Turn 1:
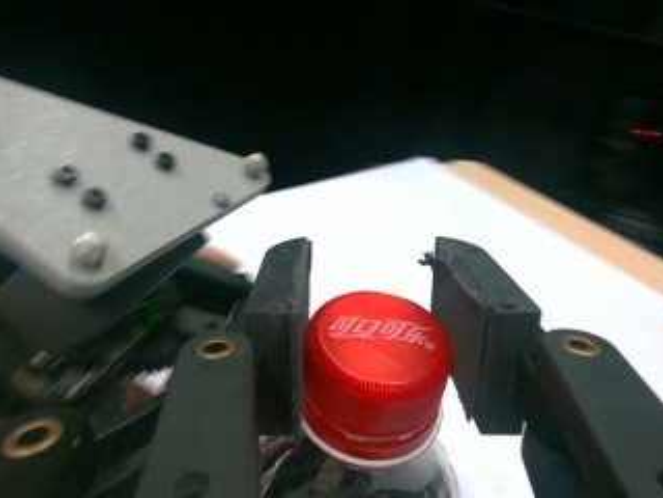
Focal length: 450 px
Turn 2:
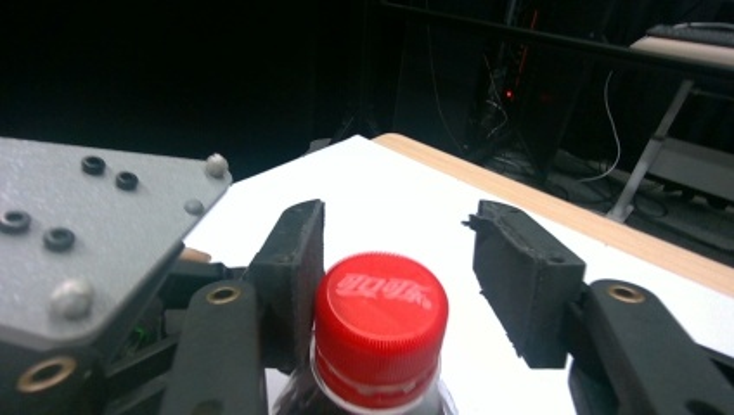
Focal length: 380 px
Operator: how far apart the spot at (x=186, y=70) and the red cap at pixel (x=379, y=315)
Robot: 109.1 cm.
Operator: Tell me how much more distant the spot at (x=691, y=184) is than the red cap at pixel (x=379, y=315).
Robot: 135.3 cm.
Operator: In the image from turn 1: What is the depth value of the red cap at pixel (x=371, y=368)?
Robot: 9.7 cm.
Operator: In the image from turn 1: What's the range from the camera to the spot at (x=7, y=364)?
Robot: 8.7 cm.
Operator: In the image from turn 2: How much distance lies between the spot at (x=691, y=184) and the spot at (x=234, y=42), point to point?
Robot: 171.2 cm.
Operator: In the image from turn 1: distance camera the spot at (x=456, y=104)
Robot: 141.7 cm.
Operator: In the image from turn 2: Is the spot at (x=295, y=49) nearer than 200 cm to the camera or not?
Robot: Yes.
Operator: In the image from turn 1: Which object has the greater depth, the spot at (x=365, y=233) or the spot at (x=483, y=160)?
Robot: The spot at (x=483, y=160).
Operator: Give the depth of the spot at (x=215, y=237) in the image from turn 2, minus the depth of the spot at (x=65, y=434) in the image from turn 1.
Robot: 34.0 cm.
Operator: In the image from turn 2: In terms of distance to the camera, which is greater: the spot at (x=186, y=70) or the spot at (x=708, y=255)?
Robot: The spot at (x=708, y=255).
